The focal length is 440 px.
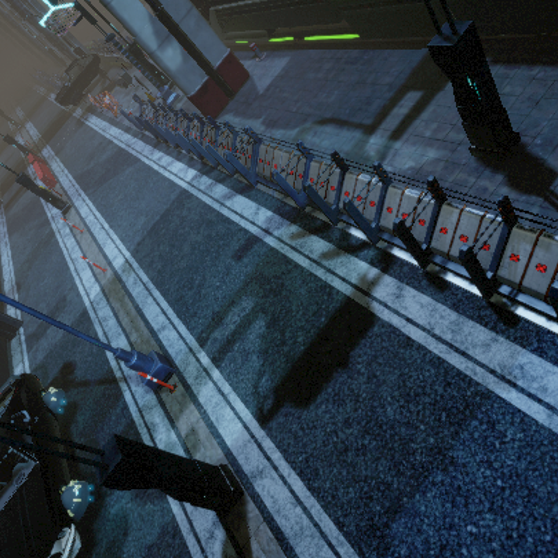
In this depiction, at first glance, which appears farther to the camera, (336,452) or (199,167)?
(199,167)

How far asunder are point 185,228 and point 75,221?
8811 millimetres

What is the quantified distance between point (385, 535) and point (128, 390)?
23.1ft

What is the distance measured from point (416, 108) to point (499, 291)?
203 inches

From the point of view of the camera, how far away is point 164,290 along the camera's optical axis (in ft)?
39.6

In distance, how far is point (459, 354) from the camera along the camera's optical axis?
645cm

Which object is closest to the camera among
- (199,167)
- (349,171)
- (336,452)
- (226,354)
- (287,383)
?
(336,452)

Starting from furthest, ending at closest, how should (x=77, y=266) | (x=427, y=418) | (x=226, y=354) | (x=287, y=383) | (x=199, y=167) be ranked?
(x=77, y=266) → (x=199, y=167) → (x=226, y=354) → (x=287, y=383) → (x=427, y=418)

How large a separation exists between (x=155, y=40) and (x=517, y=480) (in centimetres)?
1466

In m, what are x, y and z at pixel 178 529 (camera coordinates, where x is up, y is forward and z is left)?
(-4.38, 7.86, 1.77)

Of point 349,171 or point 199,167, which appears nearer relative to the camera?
point 349,171

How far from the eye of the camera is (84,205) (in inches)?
773

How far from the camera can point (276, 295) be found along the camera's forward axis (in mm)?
9345

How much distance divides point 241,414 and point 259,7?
13.0 metres

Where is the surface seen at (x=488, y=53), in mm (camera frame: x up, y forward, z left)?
(4782, 9183, -4414)

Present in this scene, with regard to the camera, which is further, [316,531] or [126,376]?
[126,376]

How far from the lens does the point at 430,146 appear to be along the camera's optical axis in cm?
883

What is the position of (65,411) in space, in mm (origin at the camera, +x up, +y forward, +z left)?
(-3548, 11980, 5771)

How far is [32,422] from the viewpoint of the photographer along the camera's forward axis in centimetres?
956

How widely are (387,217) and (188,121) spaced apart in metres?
9.83

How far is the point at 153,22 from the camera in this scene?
44.2 feet

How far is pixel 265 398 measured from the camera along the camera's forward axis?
8156mm

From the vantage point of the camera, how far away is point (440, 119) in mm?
9060
